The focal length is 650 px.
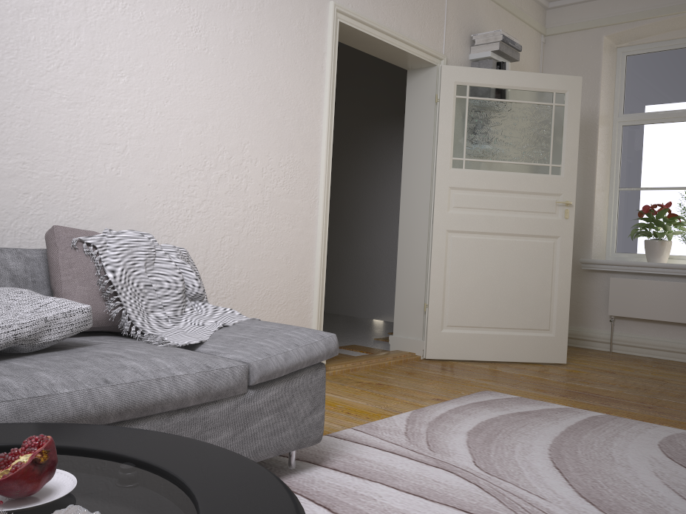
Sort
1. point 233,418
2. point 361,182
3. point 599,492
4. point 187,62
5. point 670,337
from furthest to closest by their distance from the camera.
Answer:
1. point 361,182
2. point 670,337
3. point 187,62
4. point 599,492
5. point 233,418

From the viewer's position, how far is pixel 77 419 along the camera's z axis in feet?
5.31

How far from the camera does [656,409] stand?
11.8 ft

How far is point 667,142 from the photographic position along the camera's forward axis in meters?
5.83

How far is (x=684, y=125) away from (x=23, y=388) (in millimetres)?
5828

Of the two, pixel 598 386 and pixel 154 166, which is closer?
pixel 154 166

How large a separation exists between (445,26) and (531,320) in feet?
7.51

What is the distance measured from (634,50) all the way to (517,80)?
195 centimetres

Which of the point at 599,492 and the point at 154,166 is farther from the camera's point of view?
the point at 154,166

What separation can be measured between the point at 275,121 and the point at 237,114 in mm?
268

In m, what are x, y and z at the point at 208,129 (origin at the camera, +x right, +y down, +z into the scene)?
(-0.68, -0.64, 3.29)

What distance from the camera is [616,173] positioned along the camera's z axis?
6098mm

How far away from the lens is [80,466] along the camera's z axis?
1.08 meters

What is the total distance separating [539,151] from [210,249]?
8.91ft

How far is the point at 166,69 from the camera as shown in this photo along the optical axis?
310 cm

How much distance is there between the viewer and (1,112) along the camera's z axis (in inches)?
101

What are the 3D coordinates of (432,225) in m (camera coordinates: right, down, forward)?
(0.66, -0.23, 4.80)

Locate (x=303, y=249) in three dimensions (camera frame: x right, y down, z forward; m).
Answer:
(-0.23, -0.05, 3.85)

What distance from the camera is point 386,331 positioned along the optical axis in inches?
255

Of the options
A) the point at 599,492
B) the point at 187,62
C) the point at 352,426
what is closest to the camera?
the point at 599,492

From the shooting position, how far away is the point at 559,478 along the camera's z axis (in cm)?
236

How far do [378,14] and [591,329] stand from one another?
133 inches

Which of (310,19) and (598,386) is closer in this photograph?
(310,19)
